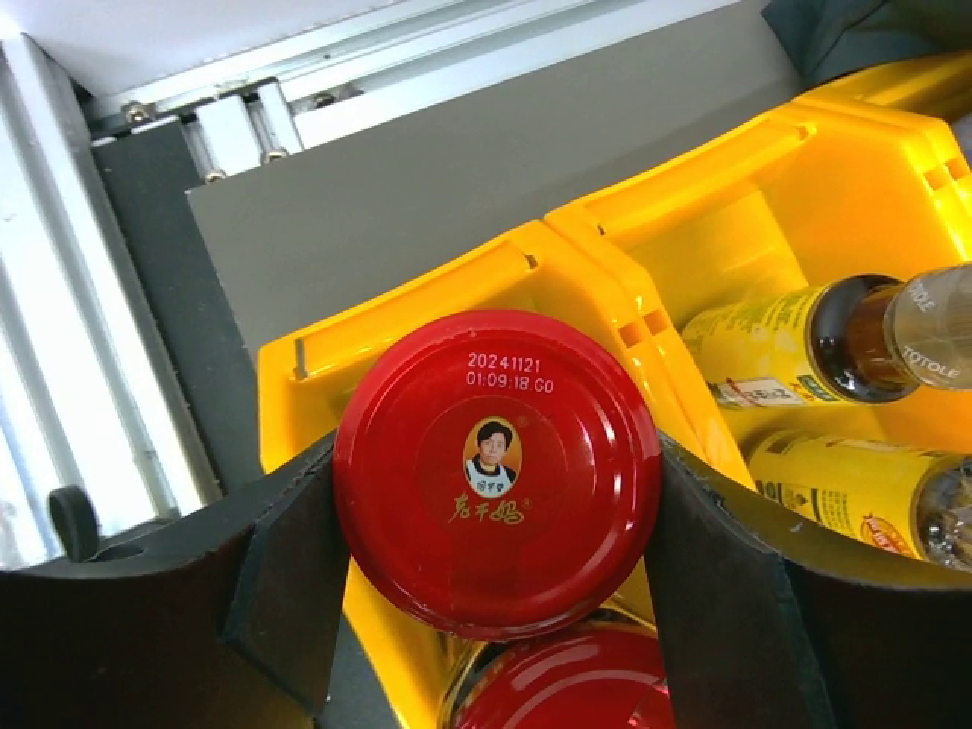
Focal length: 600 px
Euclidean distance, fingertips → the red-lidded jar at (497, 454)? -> 3.4 cm
